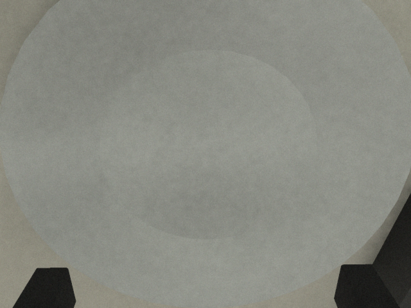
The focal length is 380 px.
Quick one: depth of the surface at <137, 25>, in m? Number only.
0.171
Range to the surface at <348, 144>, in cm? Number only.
20.6
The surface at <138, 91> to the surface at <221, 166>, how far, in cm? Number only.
6.3
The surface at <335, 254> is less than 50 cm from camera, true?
yes
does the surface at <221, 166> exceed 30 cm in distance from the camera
no
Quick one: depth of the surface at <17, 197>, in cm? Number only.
20.6
